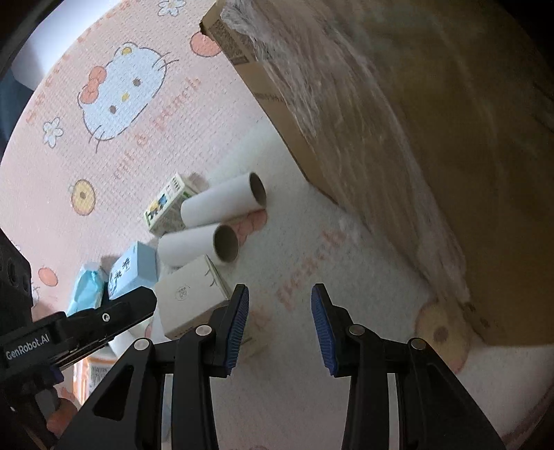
depth of the surface at (211,204) (inches): 9.3
depth of the surface at (266,406) (inches): 5.3
depth of the surface at (313,180) (inches): 7.9
depth of the surface at (161,268) (inches): 10.8
